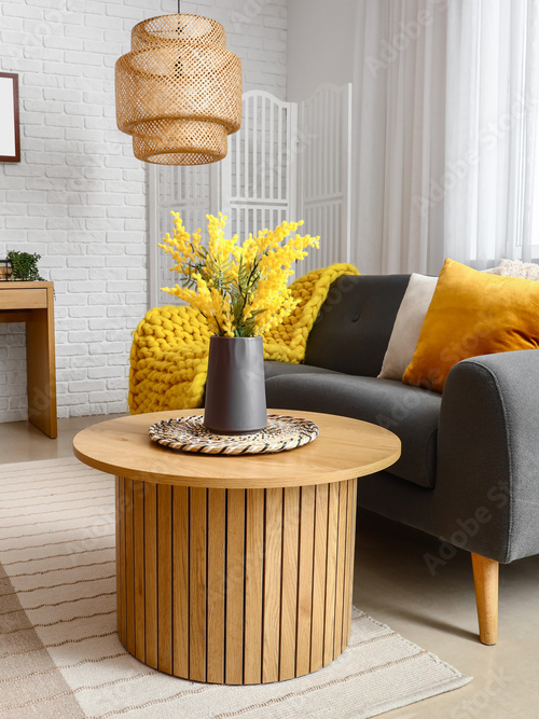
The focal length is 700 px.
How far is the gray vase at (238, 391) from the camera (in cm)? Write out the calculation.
Edge pixels: (235, 337), (235, 434)
True span ≈ 19.5 cm
Span in pixels = 434 - 337 = 97 px
Distance = focal length × true span / span in pixels = 700 × 19.5 / 97 = 140.7 cm
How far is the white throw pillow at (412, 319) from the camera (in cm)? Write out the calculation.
Edge pixels: (425, 274), (390, 379)
True span ≈ 36.1 cm
Span in pixels = √((425 - 390)² + (379 - 274)²) = 111 px
Distance = focal length × true span / span in pixels = 700 × 36.1 / 111 = 227.7 cm
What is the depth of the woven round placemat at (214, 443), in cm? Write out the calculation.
Edge pixels: (148, 436), (318, 433)
True span ≈ 33.5 cm
Span in pixels = √((318 - 148)² + (436 - 433)²) = 170 px
Distance = focal length × true span / span in pixels = 700 × 33.5 / 170 = 137.9 cm
